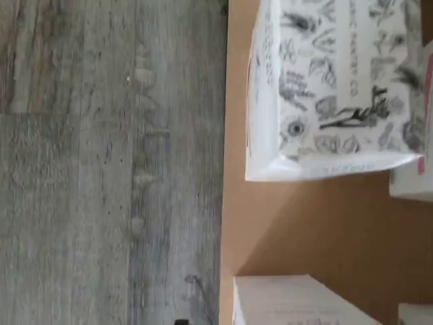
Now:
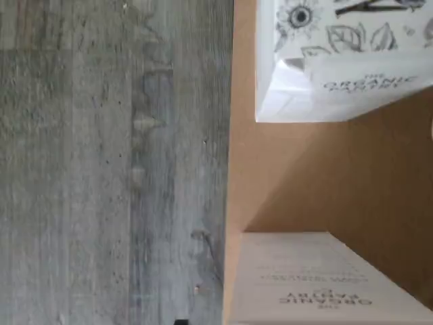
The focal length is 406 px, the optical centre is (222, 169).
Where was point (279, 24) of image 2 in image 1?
[281, 132]
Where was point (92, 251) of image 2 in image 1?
[93, 296]
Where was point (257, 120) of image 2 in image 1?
[247, 179]
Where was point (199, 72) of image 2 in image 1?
[193, 135]
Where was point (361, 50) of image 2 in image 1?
[337, 152]
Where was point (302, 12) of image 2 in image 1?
[297, 126]
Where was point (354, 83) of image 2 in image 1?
[332, 168]
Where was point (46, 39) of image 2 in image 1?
[57, 105]
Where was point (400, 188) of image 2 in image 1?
[365, 236]
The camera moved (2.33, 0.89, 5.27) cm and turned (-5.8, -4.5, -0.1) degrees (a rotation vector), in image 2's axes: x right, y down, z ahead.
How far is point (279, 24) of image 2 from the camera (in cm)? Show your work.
In image 1: (281, 132)
Lens distortion: small
Corrected for the turn = (281, 132) rotated by (5.8, 4.5, 0.1) degrees = (315, 89)
Shift in y = 89 - 24 = 65 px
Pixels from centre = 89 - 169 = -80 px
Depth = (focal length * move down - pixels from centre * move ahead) / shift = (406 * 0.89 - (-80) * 5.27) / 65 = (361.34 - (-421.6)) / 65 = 782.94 / 65 = 12.0 cm
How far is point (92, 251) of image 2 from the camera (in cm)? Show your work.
In image 1: (93, 296)
Lens distortion: small
Corrected for the turn = (93, 296) rotated by (5.8, 4.5, 0.1) degrees = (130, 250)
Shift in x = 130 - 92 = 38 px
Pixels from centre = 130 - 222 = -92 px
Depth = (focal length * move right - pixels from centre * move ahead) / shift = (406 * 2.33 - (-92) * 5.27) / 38 = (945.98 - (-484.84)) / 38 = 1430.82 / 38 = 37.7 cm
